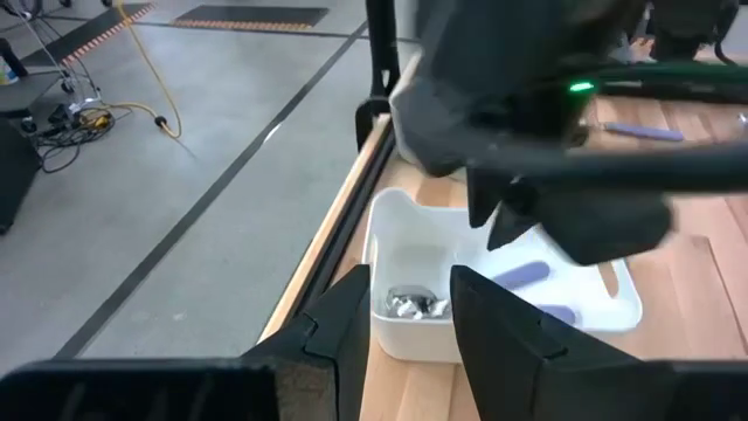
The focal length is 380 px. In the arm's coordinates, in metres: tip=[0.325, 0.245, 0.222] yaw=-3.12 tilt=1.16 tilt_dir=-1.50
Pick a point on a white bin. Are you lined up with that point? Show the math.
White bin: at (422, 239)
Spot straight below the gripper: below the image
Offset right in the image ≈ 0.012 m
Offset up in the image ≈ 0.191 m
Image right, in the arm's axes = (cos(yaw), sin(yaw)) = (cos(-3.12), sin(-3.12)) = (-1.000, -0.022)
Image up, in the arm's axes = (-sin(yaw), cos(yaw)) = (0.022, -1.000)
Move = offset right * image right + offset up * image up = 0.012 * (-1.000, -0.022) + 0.191 * (0.022, -1.000) = (-0.008, -0.191) m
Goal = tip + move = (0.325, 0.245) + (-0.008, -0.191) = (0.317, 0.054) m
Distance to move = sqrt((-0.008)^2 + (-0.191)^2) = 0.191 m
Lined up (within 0.02 m)? 0.191 >= 0.02, so no
